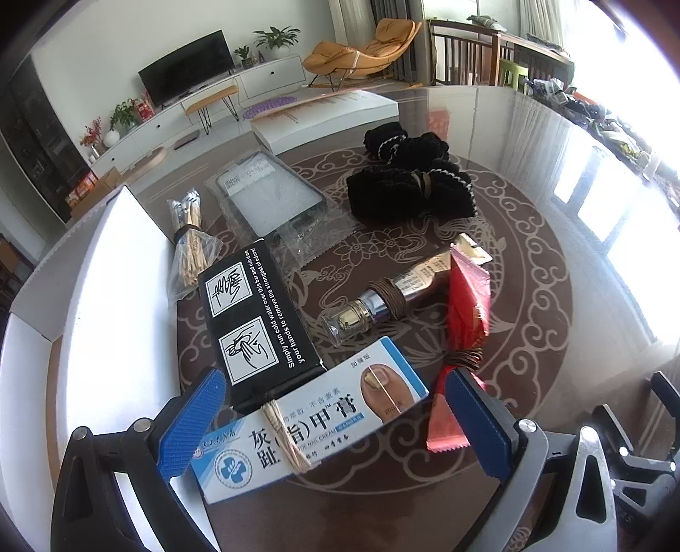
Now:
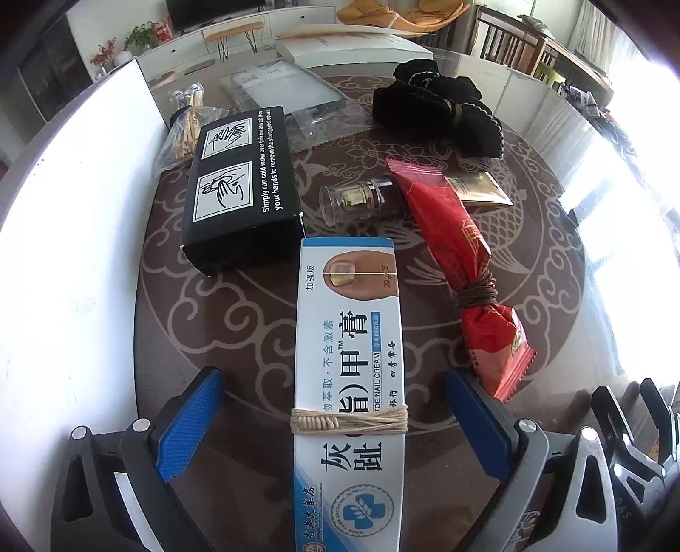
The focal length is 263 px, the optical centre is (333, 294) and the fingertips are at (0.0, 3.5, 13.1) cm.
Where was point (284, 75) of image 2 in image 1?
[264, 175]
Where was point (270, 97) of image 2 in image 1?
[255, 207]
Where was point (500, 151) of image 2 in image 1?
[473, 210]
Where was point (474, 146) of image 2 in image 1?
[449, 211]
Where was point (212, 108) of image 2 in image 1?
[208, 236]
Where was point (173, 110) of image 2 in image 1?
[174, 227]
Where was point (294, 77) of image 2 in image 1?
[273, 176]
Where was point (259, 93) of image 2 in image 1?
[244, 203]
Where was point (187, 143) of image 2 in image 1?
[192, 272]
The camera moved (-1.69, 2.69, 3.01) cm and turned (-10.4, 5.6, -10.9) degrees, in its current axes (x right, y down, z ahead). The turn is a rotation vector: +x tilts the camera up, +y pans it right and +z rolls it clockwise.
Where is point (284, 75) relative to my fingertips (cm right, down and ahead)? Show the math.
Match in image 1: (264, 175)
Lens distortion: too large to triangulate
Estimated depth ≈ 18.5 cm
Right of the camera ≈ -4.7 cm
Down from the camera ≈ -21.3 cm
Offset = (right, down, depth) - fingertips = (-4.7, -21.3, 18.5) - (0.0, 3.5, 13.1) = (-4.7, -24.8, 5.4) cm
Would the fingertips close on that exact spot? no
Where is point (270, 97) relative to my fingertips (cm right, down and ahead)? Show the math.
Match in image 1: (255, 207)
Lens distortion: too large to triangulate
Estimated depth ≈ 16.7 cm
Right of the camera ≈ -5.2 cm
Down from the camera ≈ -16.3 cm
Offset = (right, down, depth) - fingertips = (-5.2, -16.3, 16.7) - (0.0, 3.5, 13.1) = (-5.2, -19.8, 3.6) cm
Would the fingertips close on that exact spot? no
